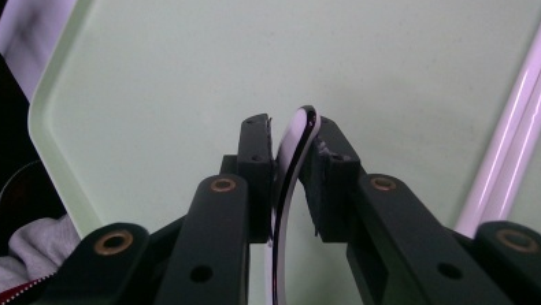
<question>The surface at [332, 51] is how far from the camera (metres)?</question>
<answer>approximately 0.135 metres</answer>
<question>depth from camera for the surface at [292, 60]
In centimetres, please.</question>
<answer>approximately 14.5 centimetres</answer>
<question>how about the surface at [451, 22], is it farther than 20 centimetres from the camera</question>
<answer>no</answer>
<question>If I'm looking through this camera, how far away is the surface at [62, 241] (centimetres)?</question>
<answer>approximately 27.3 centimetres</answer>
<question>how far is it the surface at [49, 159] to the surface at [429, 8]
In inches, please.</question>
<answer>approximately 11.5 inches</answer>
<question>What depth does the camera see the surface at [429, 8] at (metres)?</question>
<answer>approximately 0.116 metres</answer>
